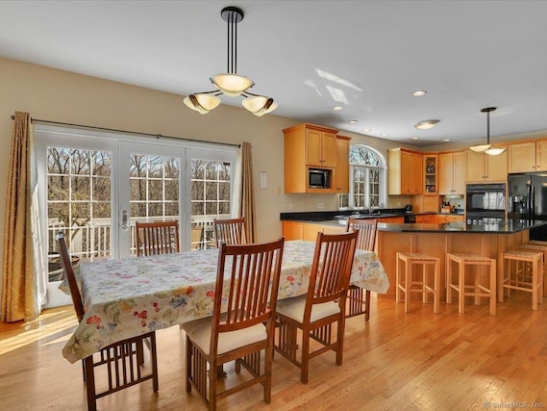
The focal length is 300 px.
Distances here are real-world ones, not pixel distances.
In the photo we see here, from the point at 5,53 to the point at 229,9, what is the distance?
7.63 ft

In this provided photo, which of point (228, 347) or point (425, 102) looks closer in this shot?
point (228, 347)

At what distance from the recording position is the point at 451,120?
526 centimetres

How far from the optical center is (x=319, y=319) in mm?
2101

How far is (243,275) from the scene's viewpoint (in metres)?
1.80

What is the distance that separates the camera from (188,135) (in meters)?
4.03

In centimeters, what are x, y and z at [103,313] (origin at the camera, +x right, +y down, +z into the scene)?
(-81, 51, 141)

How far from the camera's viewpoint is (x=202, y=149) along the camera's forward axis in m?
4.17

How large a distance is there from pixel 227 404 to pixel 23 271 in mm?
2537

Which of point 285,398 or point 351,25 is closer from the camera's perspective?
point 285,398

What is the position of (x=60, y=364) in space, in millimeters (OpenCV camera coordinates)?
(-1600, 1188, 2199)

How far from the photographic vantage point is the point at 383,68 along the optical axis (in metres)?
3.17

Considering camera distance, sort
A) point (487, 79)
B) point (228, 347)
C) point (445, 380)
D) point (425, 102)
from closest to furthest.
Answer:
1. point (228, 347)
2. point (445, 380)
3. point (487, 79)
4. point (425, 102)

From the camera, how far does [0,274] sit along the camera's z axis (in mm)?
2916

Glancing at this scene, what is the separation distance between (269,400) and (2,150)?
3.34 meters

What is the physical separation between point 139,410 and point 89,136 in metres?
2.85

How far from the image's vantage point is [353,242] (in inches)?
84.1

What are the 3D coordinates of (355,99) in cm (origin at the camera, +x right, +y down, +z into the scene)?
(111, -144, 416)

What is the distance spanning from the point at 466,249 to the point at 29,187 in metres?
4.82

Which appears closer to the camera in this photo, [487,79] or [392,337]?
[392,337]

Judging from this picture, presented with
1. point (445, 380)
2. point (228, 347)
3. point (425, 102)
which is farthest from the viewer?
point (425, 102)

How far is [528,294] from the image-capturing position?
3.93 metres

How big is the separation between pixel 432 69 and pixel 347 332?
278 cm
